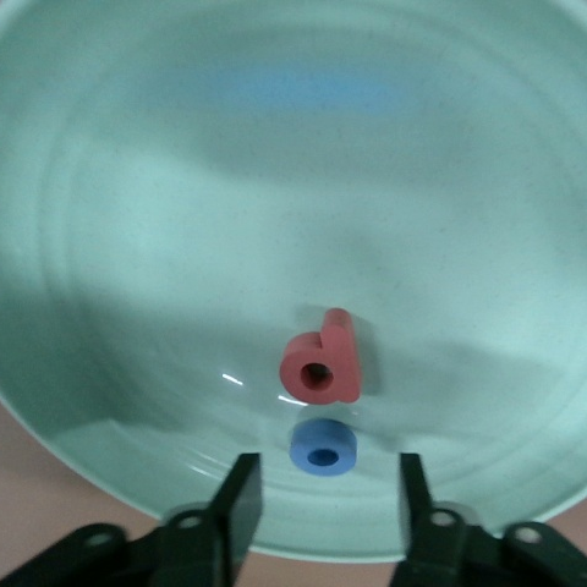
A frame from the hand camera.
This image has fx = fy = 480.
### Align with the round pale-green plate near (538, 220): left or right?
Going by the photo, right.

